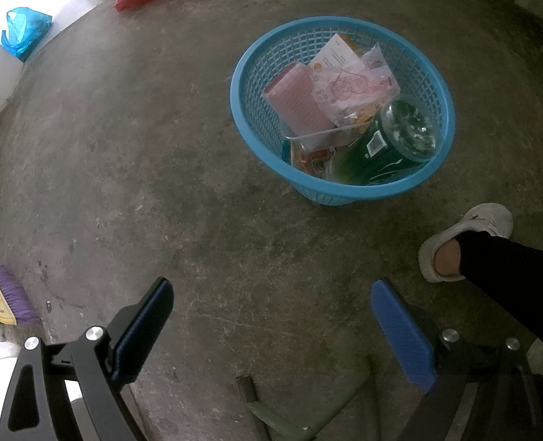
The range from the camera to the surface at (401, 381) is 36.8cm.
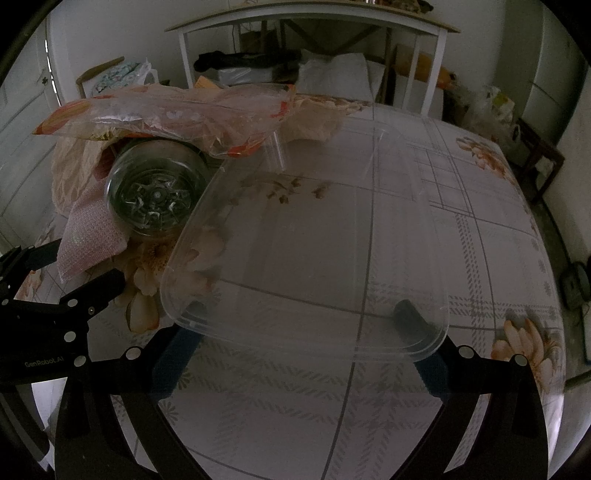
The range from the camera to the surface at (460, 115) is 92.8cm.
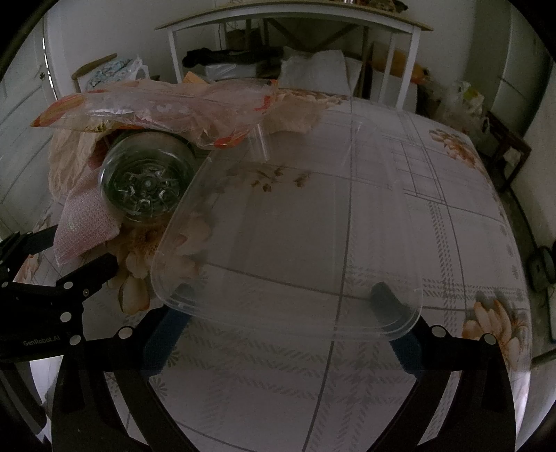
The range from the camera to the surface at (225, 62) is 73.0cm.
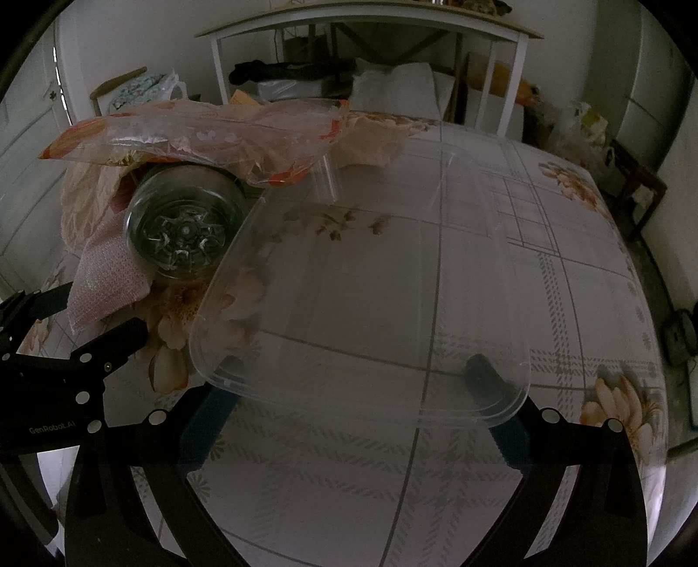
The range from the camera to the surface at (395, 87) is 91.1cm.
